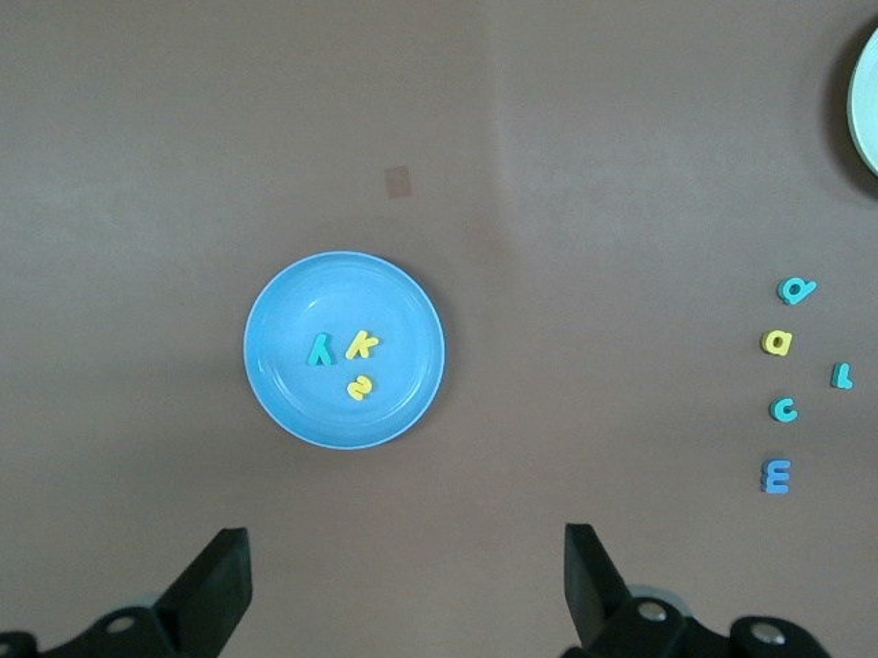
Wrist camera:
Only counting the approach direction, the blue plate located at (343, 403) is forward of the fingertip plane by 38 cm.
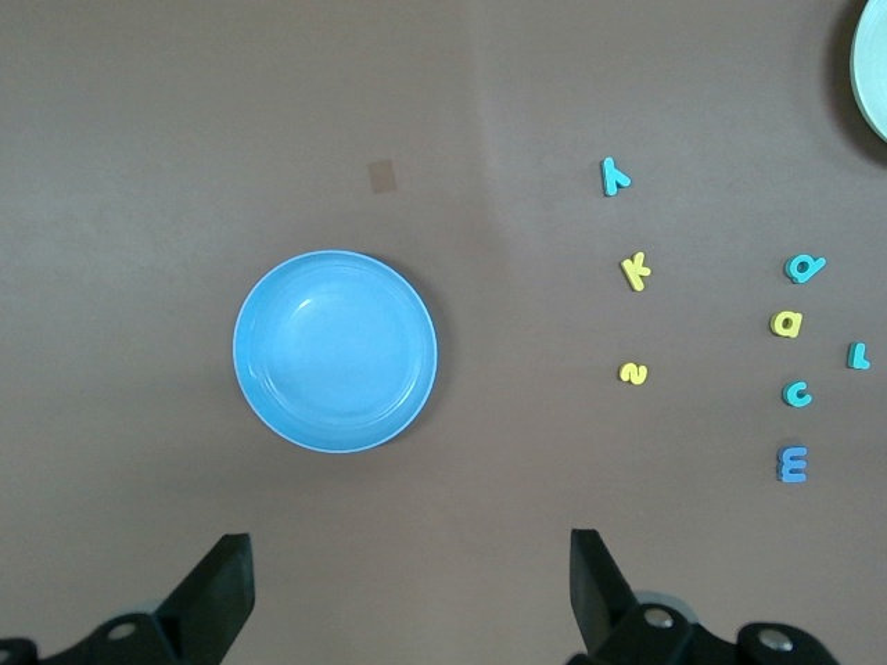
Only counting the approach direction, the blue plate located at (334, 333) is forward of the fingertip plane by 37 cm.
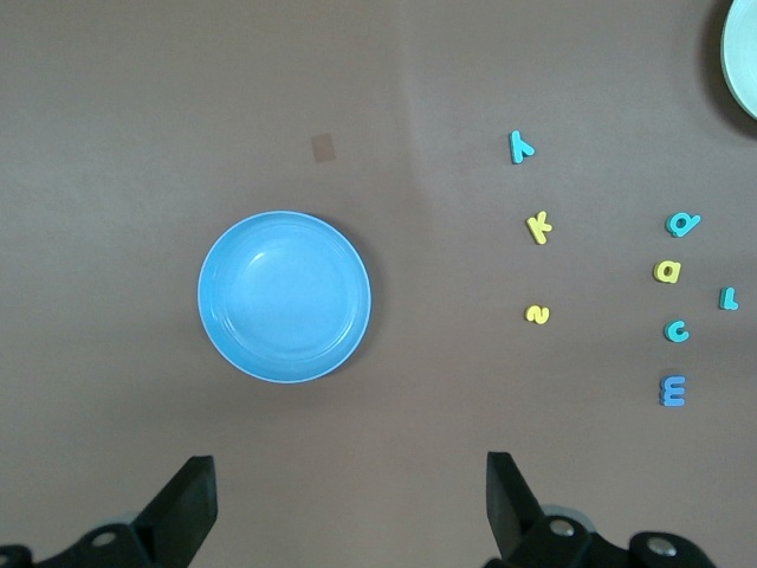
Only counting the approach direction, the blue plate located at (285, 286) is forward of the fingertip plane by 38 cm.
